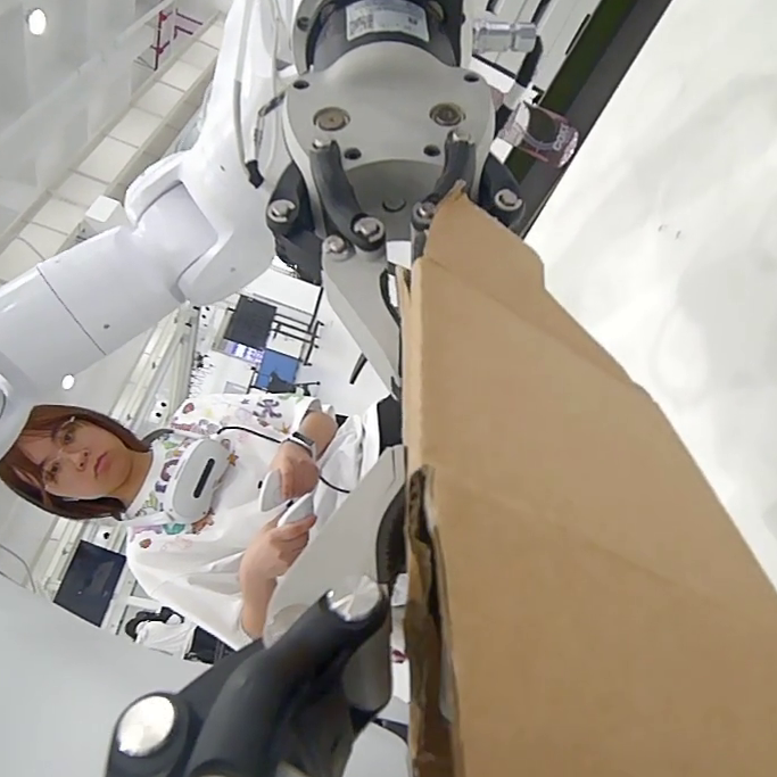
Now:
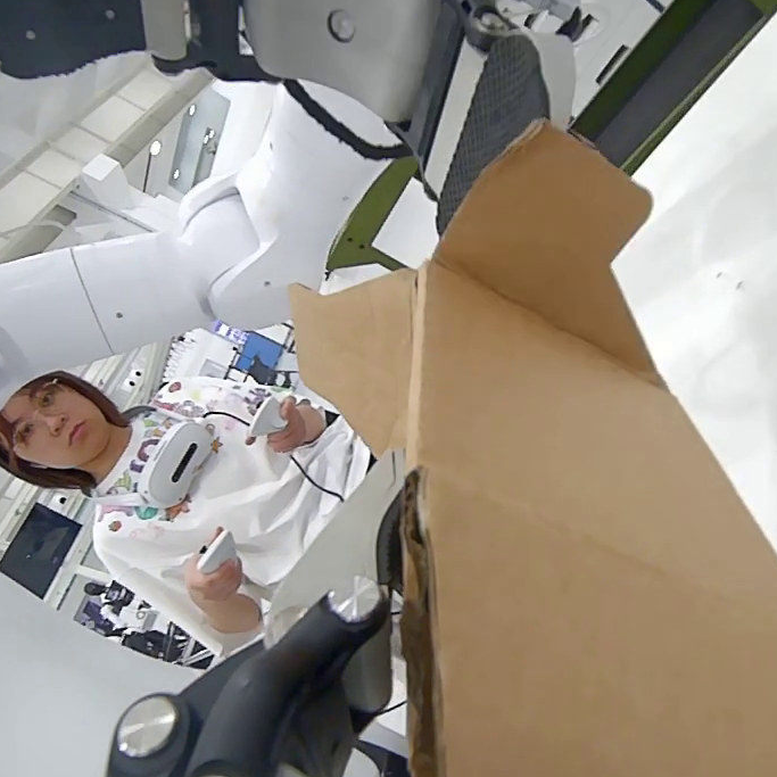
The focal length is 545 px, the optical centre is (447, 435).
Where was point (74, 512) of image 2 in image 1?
[118, 545]
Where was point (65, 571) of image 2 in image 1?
[117, 603]
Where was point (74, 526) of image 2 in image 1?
[119, 559]
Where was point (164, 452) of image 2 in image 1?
[184, 470]
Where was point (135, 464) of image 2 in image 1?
[159, 485]
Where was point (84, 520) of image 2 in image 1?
[126, 550]
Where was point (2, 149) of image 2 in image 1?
[7, 204]
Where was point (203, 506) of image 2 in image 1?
[225, 517]
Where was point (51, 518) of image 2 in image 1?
[97, 553]
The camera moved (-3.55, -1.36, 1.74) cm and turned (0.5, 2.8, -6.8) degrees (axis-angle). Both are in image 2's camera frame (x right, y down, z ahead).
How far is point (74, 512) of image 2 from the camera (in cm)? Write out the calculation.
Match in image 1: (118, 545)
Lens distortion: too large to triangulate
Depth ~ 406.0 cm
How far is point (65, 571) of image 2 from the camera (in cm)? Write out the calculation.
Match in image 1: (117, 603)
Lens distortion: too large to triangulate
Depth ~ 400.5 cm
